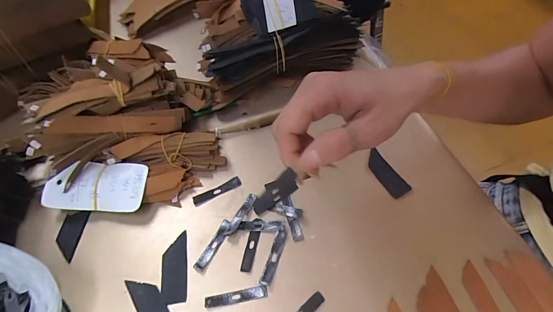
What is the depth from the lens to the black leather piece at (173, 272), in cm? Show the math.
Edges: (183, 231), (183, 302)
True size parallel to the image plane ≈ 6.7 cm
Size in the image = 302 - 231 = 71 px
Focal length ≈ 330 px
Depth = focal length × true size / size in the image = 330 × 6.7 / 71 = 31.1 cm
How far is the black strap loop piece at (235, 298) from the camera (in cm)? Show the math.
Edges: (204, 304), (267, 290)
True size parallel to the image plane ≈ 5.6 cm
Size in the image = √((267 - 204)² + (304 - 290)²) = 65 px
Depth = focal length × true size / size in the image = 330 × 5.6 / 65 = 28.4 cm
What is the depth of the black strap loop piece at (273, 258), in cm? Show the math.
Edges: (284, 230), (264, 285)
True size parallel to the image plane ≈ 5.5 cm
Size in the image = √((284 - 264)² + (285 - 230)²) = 59 px
Depth = focal length × true size / size in the image = 330 × 5.5 / 59 = 30.8 cm
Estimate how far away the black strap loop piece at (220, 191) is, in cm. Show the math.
Edges: (193, 202), (240, 180)
True size parallel to the image plane ≈ 5.6 cm
Size in the image = √((240 - 193)² + (202 - 180)²) = 52 px
Depth = focal length × true size / size in the image = 330 × 5.6 / 52 = 35.5 cm
